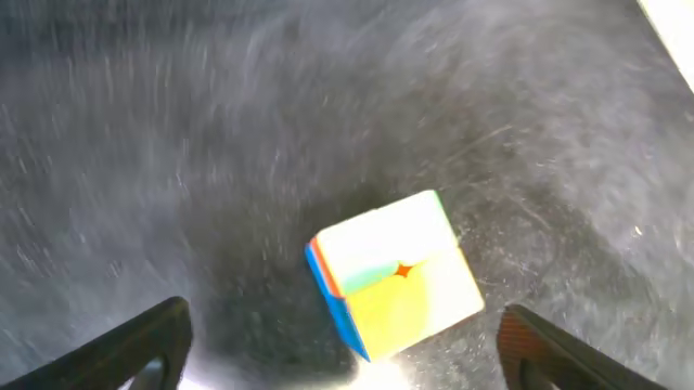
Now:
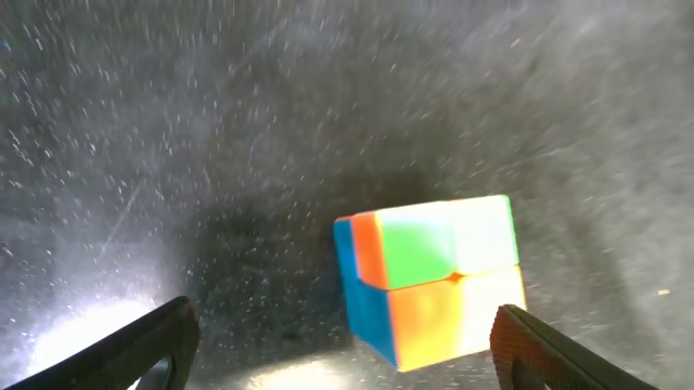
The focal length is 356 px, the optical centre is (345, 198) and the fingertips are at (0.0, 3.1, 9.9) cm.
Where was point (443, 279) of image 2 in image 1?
[393, 275]
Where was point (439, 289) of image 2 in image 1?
[390, 285]
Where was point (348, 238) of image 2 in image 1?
[314, 260]
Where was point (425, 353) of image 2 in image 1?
[391, 344]
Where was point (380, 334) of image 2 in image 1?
[352, 336]
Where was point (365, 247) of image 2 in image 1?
[322, 264]
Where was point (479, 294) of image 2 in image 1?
[429, 280]
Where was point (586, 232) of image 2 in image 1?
[546, 195]
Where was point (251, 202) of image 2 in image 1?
[226, 249]
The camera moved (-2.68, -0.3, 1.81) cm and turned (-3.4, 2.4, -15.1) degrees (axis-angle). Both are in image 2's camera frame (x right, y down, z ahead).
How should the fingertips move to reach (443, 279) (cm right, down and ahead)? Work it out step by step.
Same point in image 1: (393, 275)
Lens distortion: small
Corrected for the turn = (393, 275) rotated by (3.4, -2.4, 15.1) degrees = (359, 261)
Shift in x = 359 − 443 = -84 px
Pixels from centre = 359 − 345 = 14 px
Depth = (focal length × move right − pixels from centre × move ahead) / shift = (356 × (-2.68) − 14 × 1.81) / (-84) = (-954.08 − 25.34) / (-84) = -979.42 / (-84) = 11.7 cm
Right of the camera = (x − centre x) × depth / focal length = (443 − 345) × 11.7 / 356 = 3.2 cm
Down from the camera = (y − centre y) × depth / focal length = (279 − 198) × 11.7 / 356 = 2.7 cm
Offset = (right, down, depth) − fingertips = (3.2, 2.7, 11.7) − (0.0, 3.1, 9.9) = (3.2, -0.4, 1.8) cm
Between the fingers? no
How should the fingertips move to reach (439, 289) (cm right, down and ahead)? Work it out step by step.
Same point in image 1: (390, 285)
Lens distortion: small
Corrected for the turn = (390, 285) rotated by (3.4, -2.4, 15.1) degrees = (354, 270)
Shift in x = 354 − 439 = -85 px
Pixels from centre = 354 − 345 = 9 px
Depth = (focal length × move right − pixels from centre × move ahead) / shift = (356 × (-2.68) − 9 × 1.81) / (-85) = (-954.08 − 16.29) / (-85) = -970.37 / (-85) = 11.4 cm
Right of the camera = (x − centre x) × depth / focal length = (439 − 345) × 11.4 / 356 = 3.0 cm
Down from the camera = (y − centre y) × depth / focal length = (289 − 198) × 11.4 / 356 = 2.9 cm
Offset = (right, down, depth) − fingertips = (3.0, 2.9, 11.4) − (0.0, 3.1, 9.9) = (3.0, -0.2, 1.5) cm
Between the fingers? maybe
